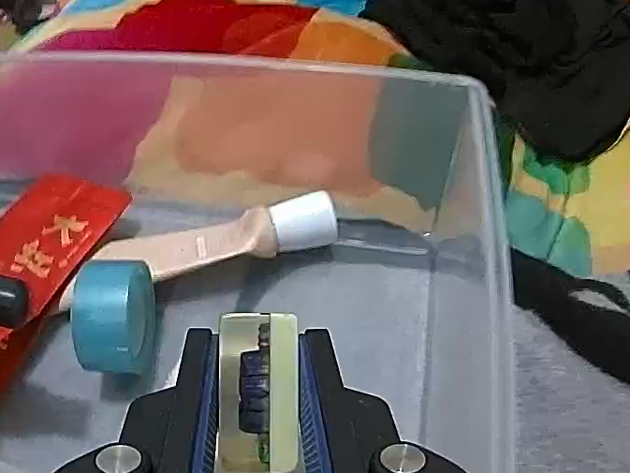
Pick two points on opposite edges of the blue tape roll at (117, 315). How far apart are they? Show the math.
True span ≈ 3.6 cm
Opposite edges: (113, 260), (113, 373)
Span in the image = 373 - 260 = 113 px
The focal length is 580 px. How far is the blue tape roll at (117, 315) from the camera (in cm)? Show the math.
Depth = focal length * true span / span in the image = 580 * 3.6 / 113 = 18.5 cm
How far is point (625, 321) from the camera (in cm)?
17.7
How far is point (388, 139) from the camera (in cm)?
20.7
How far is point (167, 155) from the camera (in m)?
0.237
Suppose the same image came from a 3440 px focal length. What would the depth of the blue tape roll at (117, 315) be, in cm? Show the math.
Depth = focal length * true span / span in the image = 3440 * 3.6 / 113 = 109.6 cm
